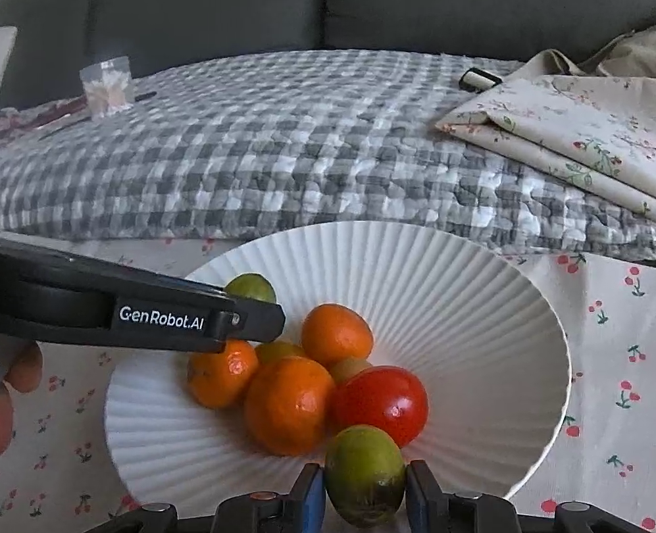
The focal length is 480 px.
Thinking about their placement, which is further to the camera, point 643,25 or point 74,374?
point 643,25

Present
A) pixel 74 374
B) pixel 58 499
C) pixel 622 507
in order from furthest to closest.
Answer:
pixel 74 374
pixel 58 499
pixel 622 507

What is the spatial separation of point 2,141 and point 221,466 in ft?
2.945

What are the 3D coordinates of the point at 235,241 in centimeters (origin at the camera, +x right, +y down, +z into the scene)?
(-7.1, -2.0, 37.2)

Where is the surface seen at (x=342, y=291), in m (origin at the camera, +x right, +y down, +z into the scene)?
(0.008, 0.014, 0.280)

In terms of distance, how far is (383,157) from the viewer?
1.178 ft

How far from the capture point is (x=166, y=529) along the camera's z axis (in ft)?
0.247

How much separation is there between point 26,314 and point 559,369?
0.190 m

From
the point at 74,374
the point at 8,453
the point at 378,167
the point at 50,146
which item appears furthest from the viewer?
the point at 50,146

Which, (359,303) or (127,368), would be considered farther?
(359,303)

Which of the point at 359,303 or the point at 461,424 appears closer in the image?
the point at 461,424

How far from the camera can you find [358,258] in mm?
288

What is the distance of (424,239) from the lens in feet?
0.924

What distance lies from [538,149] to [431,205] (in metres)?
0.092

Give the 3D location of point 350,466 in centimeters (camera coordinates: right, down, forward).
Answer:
(0.6, 5.3, 12.3)

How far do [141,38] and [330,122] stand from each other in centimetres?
75.0

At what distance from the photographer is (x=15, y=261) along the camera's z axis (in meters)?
0.103

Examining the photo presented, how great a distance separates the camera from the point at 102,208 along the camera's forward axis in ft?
1.387

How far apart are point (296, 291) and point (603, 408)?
7.02 inches

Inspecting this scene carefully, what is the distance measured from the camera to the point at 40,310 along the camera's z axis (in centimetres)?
10.6

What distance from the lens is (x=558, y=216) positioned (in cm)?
29.6

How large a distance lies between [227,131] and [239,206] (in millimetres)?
93

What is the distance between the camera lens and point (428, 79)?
57.8cm
